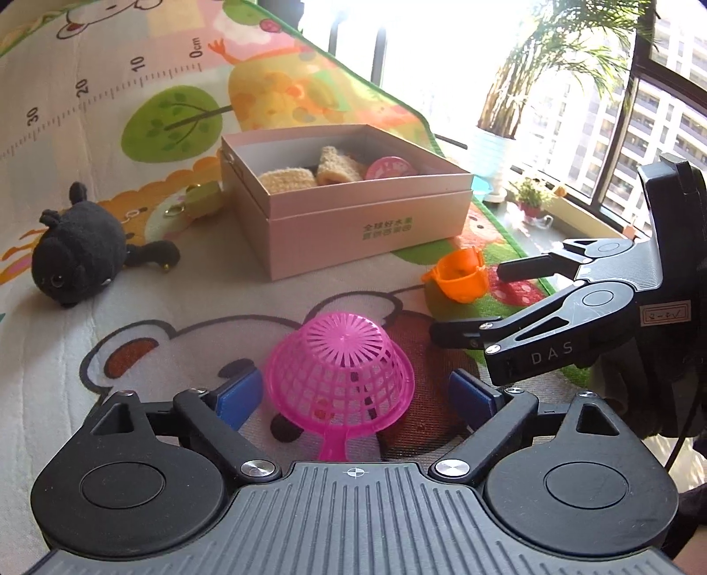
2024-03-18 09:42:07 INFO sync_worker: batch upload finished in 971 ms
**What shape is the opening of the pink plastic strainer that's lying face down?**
The strainer's opening is round.

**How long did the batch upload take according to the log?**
The batch upload took 971 ms.

**If I'm looking through this camera, how far away is the spot at pixel (421, 206)?**
267 mm

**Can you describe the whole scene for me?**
A gripper is reaching over a padded mat printed with cartoon animals and trees, with a plastic strainer, a box, a soft toy and a small cup on it. A second gripper comes in from the right. Behind them are a tall potted plant and bright windows looking out on high-rise buildings.

**What's the depth to the pink box at (353, 217)?**
240 mm

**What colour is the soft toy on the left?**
Black or very dark grey.

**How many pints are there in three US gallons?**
There are 24 US pints in three US gallons.

